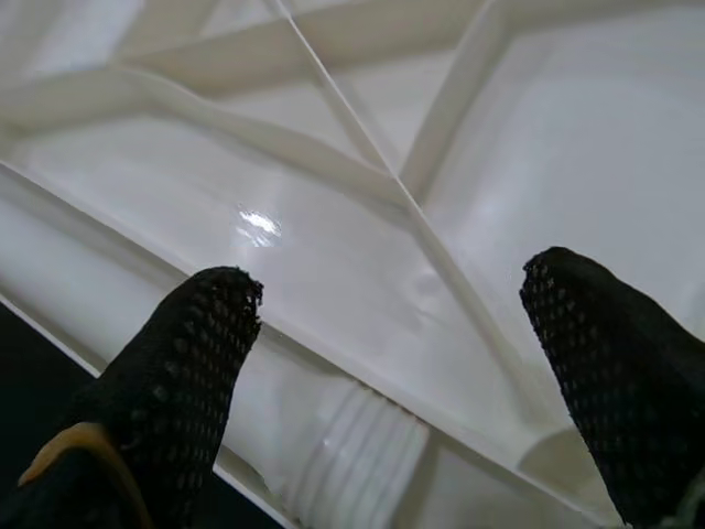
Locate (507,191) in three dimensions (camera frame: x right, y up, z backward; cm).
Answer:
(4.7, 2.0, -13.6)

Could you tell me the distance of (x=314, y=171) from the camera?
0.162 metres

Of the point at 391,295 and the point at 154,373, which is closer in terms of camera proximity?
the point at 154,373

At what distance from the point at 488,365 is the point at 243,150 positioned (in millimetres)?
120

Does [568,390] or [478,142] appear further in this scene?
[478,142]

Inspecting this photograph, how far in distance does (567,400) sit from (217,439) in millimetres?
64

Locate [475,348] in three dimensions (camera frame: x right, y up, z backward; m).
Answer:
(0.035, -0.027, -0.128)

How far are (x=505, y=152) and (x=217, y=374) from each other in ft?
0.359

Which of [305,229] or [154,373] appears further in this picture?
[305,229]

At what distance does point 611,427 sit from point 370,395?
68 millimetres

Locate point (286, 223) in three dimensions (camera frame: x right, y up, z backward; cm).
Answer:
(-2.5, 1.2, -16.0)

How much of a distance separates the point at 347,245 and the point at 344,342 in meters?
0.034

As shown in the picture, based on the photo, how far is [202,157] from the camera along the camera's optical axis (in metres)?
0.179

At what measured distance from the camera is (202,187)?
0.174 meters

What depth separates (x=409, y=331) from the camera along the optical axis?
5.32 inches

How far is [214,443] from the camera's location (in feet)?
0.237

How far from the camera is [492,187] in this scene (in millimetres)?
138

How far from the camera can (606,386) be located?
71 mm

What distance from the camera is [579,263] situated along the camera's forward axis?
0.274 ft

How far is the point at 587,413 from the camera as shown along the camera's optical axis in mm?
75

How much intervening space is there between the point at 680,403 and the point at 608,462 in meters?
0.019
